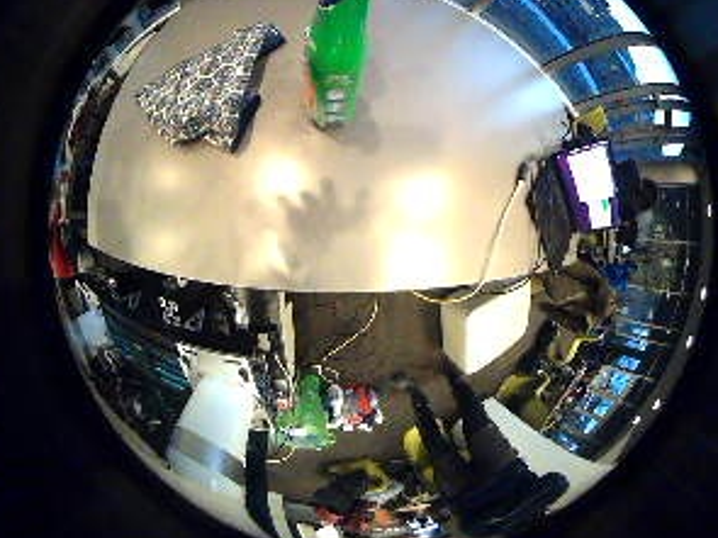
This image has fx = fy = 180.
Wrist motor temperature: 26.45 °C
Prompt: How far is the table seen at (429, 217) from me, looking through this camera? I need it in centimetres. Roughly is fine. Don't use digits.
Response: twenty-nine centimetres

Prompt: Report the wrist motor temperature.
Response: The wrist motor temperature is 26.45 °C.

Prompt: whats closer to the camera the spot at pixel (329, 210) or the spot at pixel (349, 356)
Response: the spot at pixel (329, 210)

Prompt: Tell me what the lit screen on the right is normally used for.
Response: Displaying visual information

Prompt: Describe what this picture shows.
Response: A fisheye view of a cluttered indoor workspace shows a pale tabletop with a patterned cloth and a green object on it, a lit screen to the right, and a person and assorted items below.

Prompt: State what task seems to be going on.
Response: It looks like a tabletop handling task involving the cloth or the green object, though the exact goal isn't clear.

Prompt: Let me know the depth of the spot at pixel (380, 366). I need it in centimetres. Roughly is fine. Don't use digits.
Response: one hundred eighteen centimetres

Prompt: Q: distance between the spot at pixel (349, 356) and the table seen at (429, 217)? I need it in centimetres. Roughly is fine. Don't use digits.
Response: one hundred five centimetres

